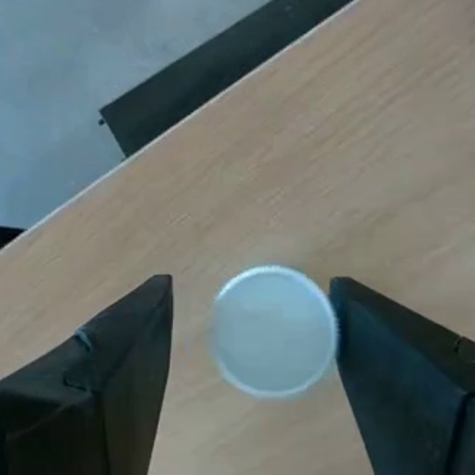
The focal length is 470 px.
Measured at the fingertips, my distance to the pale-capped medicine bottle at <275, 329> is 17 mm.
